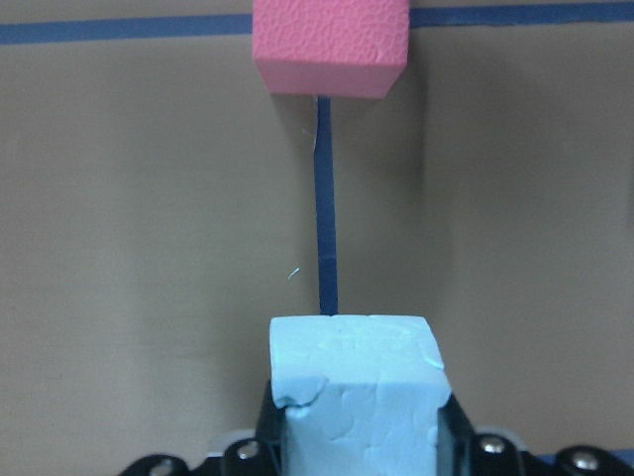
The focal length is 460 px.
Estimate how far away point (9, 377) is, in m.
0.24
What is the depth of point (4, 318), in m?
0.24
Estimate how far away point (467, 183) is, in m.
0.24
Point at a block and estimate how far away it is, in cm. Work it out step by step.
Pixel: (315, 47)
Edges: (254, 49), (406, 49)
Apparent size = 406 - 254 = 152 px
Actual size ≈ 5.8 cm
Depth = focal length * actual size / apparent size = 460 * 5.8 / 152 = 17.6 cm
